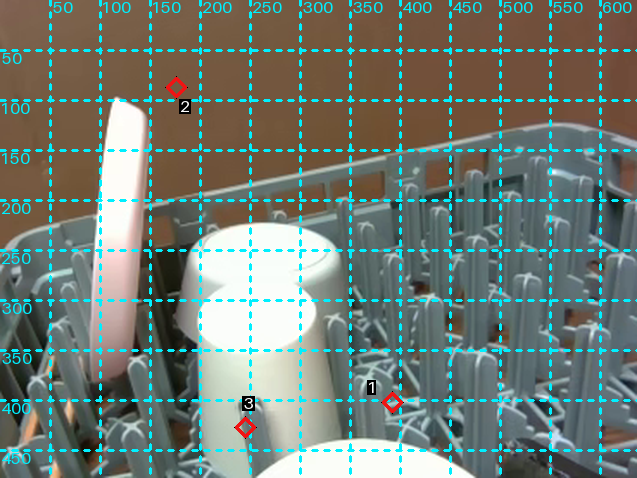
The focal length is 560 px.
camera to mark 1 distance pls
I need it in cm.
34.4
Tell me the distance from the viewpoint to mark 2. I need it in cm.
54.7
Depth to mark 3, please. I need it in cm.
24.0
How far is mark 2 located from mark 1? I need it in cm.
37.1
